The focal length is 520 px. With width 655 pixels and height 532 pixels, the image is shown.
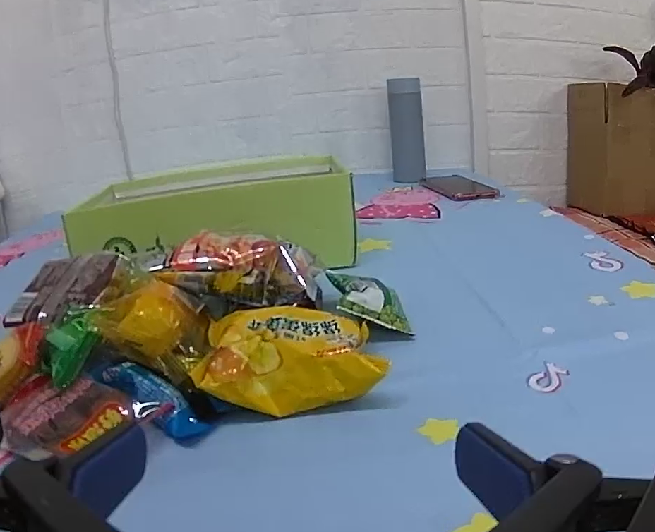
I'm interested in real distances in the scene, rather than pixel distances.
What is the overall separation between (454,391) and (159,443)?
0.17 m

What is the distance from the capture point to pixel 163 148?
0.97 m

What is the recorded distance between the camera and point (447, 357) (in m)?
0.34

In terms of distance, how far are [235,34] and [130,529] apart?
0.90 m

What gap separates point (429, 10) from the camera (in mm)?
916

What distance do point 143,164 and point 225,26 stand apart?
0.31 meters

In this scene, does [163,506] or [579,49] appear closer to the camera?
[163,506]

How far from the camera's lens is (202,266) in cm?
34.2

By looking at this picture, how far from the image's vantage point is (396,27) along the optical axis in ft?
3.03

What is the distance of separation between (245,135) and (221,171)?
36.8 cm

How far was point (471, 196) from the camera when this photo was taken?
2.492ft

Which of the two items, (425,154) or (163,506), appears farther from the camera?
(425,154)

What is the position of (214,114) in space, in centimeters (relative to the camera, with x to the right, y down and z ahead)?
(-21.2, -28.8, 95.4)

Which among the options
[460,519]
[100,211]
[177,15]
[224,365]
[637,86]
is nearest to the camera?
[460,519]

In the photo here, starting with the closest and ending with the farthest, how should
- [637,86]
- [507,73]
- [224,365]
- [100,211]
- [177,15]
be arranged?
[224,365]
[100,211]
[637,86]
[177,15]
[507,73]

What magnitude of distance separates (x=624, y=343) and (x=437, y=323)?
0.14 meters

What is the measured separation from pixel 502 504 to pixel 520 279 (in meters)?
0.38

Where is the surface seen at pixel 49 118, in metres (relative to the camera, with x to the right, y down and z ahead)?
(-0.554, -0.304, 0.923)

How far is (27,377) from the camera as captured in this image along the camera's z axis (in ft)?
0.93

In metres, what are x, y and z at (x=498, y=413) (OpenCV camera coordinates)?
(0.097, 0.082, 0.276)

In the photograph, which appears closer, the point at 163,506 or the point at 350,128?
the point at 163,506

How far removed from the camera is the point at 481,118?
3.239 feet

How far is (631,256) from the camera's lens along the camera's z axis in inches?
19.08
